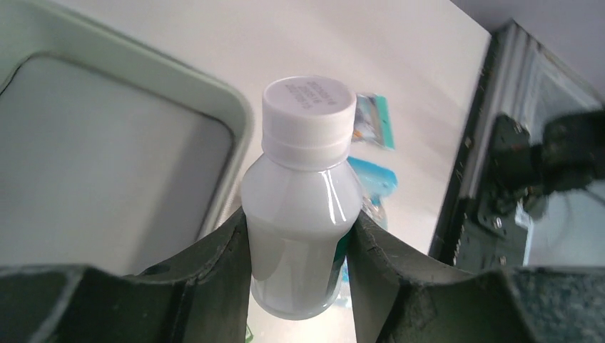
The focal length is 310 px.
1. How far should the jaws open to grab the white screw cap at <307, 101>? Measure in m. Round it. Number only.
0.03
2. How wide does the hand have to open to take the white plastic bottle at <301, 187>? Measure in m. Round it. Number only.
0.04
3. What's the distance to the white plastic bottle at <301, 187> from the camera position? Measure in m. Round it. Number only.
0.10
